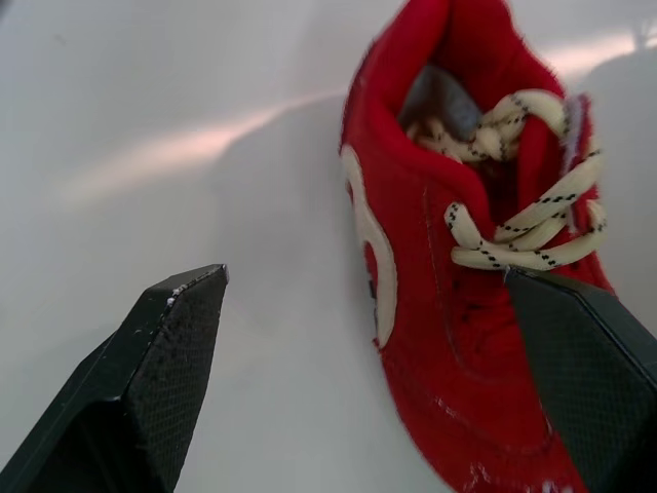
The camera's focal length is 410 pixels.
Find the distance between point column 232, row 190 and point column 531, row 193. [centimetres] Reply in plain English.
10.2 cm
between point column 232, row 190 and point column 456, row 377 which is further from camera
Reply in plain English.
My answer is point column 232, row 190.
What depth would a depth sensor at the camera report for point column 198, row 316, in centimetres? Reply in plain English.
8.1 cm or so.
